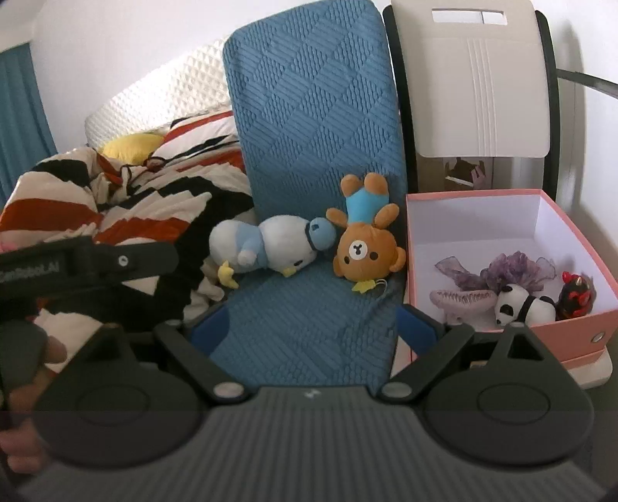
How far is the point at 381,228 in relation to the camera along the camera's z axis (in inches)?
20.62

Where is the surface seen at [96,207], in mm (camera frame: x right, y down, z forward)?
(-706, -95, 736)

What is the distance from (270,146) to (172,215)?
26.3 cm

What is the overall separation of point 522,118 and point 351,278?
46.8cm

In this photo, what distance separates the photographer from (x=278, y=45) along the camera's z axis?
19.09 inches

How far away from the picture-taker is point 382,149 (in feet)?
1.687

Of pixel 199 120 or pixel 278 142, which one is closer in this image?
pixel 278 142

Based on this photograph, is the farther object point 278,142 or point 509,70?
point 278,142

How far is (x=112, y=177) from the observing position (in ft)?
2.521

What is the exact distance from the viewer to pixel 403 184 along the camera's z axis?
1.762ft

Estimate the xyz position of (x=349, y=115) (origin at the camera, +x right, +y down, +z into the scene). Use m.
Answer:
(0.069, -0.232, 0.510)

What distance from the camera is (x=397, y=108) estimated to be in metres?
0.474

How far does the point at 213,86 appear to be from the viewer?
121.3cm

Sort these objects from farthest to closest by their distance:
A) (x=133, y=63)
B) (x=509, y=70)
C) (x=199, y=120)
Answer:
(x=133, y=63) > (x=199, y=120) > (x=509, y=70)

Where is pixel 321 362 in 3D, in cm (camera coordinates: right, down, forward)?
(1.2, 18.8, 40.1)

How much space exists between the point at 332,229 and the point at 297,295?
0.482 ft

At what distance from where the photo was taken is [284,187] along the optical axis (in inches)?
25.36

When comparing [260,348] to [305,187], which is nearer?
[260,348]

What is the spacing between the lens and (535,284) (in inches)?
13.91

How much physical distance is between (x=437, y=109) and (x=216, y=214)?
510mm

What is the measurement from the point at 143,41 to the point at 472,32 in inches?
70.74

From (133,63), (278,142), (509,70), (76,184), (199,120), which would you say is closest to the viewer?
(509,70)

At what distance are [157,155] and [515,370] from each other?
1.435 meters
